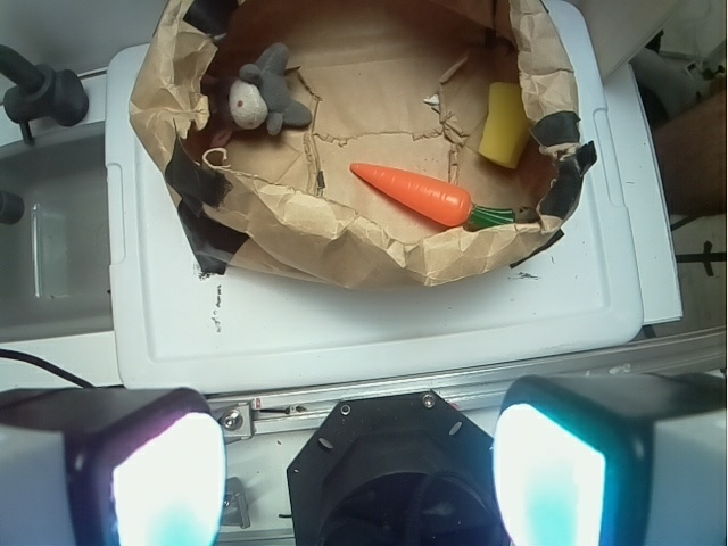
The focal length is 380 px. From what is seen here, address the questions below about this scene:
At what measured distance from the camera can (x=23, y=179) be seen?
12.05 inches

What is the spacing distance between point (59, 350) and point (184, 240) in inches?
5.50

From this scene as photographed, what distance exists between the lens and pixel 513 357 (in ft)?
0.93

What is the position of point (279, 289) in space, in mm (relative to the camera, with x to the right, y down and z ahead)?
(-51, 8, 291)

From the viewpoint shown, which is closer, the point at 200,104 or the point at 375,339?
the point at 200,104

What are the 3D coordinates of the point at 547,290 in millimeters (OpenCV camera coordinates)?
(157, 9, 287)

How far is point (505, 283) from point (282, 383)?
7.39 inches

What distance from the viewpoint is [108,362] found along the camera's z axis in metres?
0.29

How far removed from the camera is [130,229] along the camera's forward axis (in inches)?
11.62

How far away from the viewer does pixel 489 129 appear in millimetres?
274

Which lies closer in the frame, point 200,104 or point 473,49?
point 200,104

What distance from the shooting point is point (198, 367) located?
0.940 ft

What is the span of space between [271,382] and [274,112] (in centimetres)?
20.8

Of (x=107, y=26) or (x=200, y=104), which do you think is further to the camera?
(x=107, y=26)

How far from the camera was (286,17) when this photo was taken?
0.29 meters

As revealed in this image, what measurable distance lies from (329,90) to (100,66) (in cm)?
21.8

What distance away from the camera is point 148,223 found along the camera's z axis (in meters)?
0.30

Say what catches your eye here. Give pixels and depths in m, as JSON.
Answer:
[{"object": "white tabletop", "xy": [341, 330], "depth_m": 0.287}]
